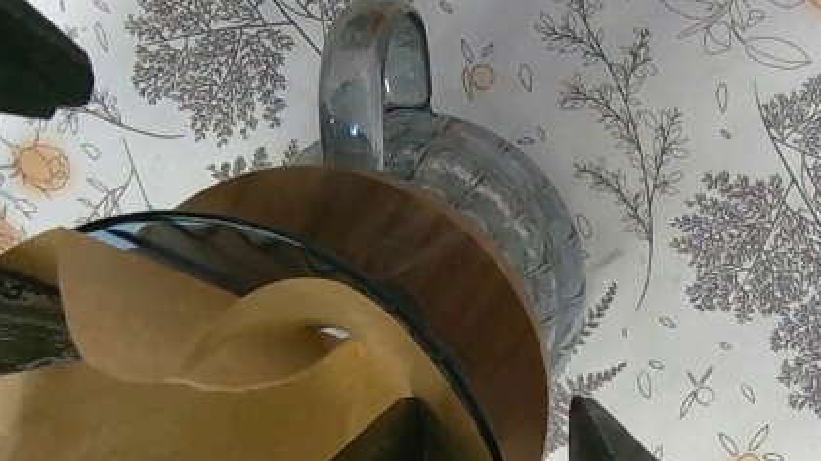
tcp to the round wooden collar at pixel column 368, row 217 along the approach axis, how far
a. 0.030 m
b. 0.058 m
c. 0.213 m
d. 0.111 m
a
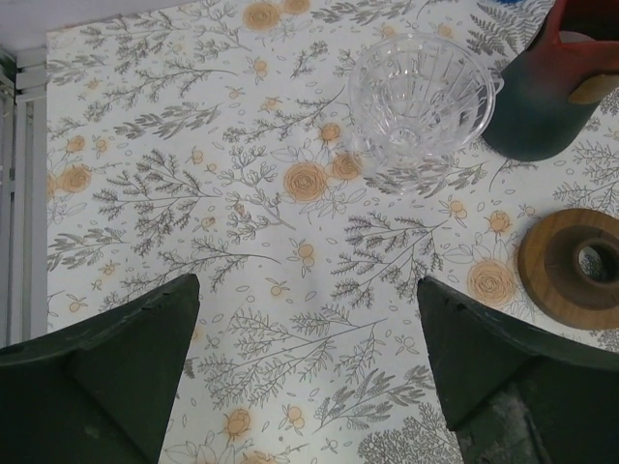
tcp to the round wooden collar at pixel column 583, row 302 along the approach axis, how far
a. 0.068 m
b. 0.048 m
a
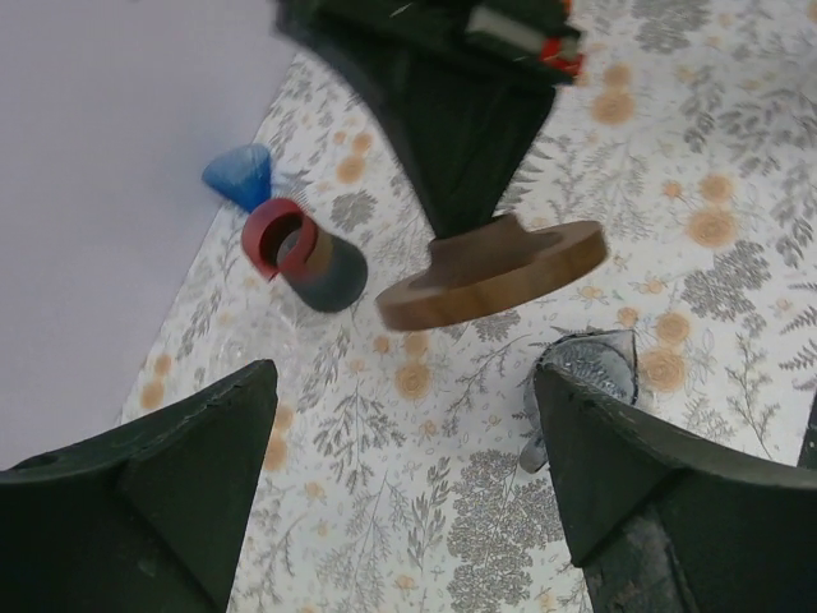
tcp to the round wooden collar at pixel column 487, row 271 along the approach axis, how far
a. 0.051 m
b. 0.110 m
a
